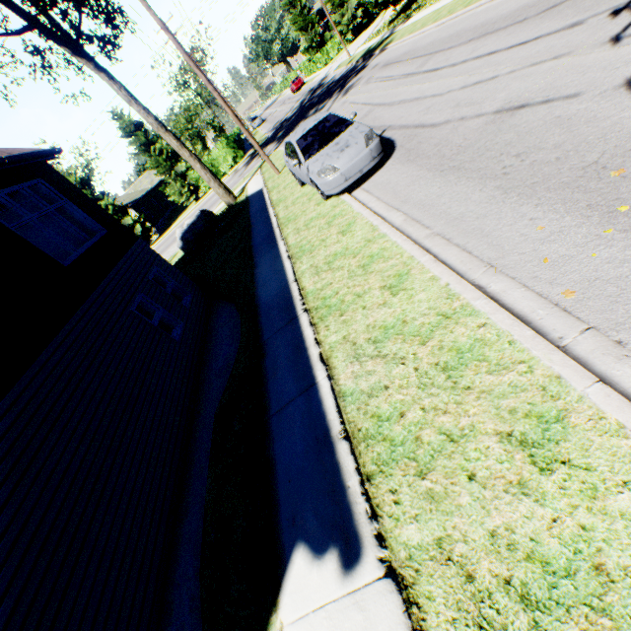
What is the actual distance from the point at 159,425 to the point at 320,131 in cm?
851

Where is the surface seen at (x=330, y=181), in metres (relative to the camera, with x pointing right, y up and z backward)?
(0.38, 3.32, -7.85)

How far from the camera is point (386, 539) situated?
103 inches

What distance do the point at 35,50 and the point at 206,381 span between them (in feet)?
69.8

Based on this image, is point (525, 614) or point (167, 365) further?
point (167, 365)

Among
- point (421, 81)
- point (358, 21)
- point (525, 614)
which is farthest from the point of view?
point (358, 21)

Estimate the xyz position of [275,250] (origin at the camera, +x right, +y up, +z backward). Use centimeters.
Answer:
(-112, 181, -884)

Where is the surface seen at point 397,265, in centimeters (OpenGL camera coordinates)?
(127, 77, -488)

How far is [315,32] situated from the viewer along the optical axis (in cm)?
4575

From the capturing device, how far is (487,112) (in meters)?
6.40

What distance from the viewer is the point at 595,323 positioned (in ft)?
9.07

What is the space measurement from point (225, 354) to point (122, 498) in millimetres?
4340

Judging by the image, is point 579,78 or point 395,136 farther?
point 395,136

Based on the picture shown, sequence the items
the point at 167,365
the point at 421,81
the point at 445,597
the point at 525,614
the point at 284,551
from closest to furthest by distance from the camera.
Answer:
1. the point at 525,614
2. the point at 445,597
3. the point at 284,551
4. the point at 167,365
5. the point at 421,81

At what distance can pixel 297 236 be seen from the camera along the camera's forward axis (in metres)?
8.48

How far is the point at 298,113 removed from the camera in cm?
2877

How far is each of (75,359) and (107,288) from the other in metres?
2.75

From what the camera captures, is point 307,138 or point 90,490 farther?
point 307,138

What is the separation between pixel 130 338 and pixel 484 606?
27.8ft

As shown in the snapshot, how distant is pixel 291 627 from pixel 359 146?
8446mm

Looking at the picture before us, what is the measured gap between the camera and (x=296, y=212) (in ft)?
32.4

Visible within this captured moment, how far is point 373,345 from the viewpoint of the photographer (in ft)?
13.5

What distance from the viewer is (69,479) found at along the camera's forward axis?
16.5ft
